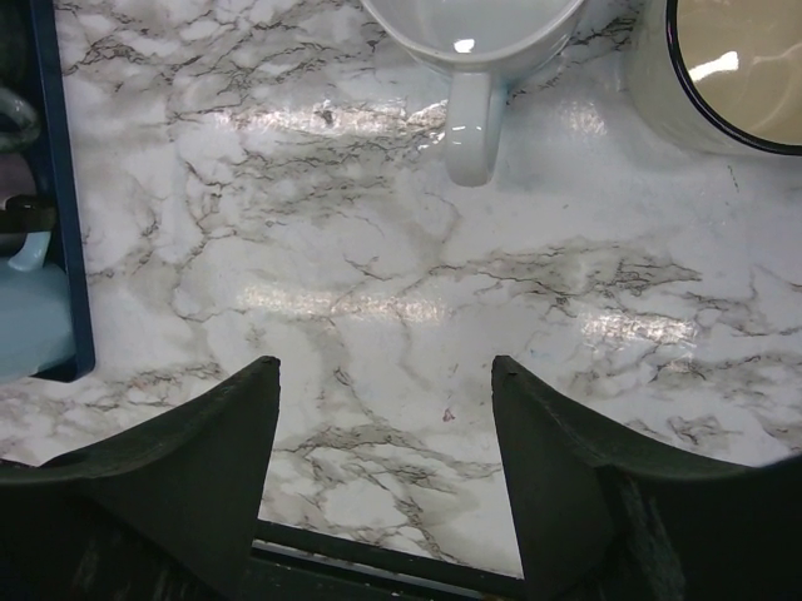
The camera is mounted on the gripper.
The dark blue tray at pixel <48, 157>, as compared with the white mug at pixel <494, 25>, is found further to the left in the image.
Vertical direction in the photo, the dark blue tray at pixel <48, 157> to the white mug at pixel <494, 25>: up.
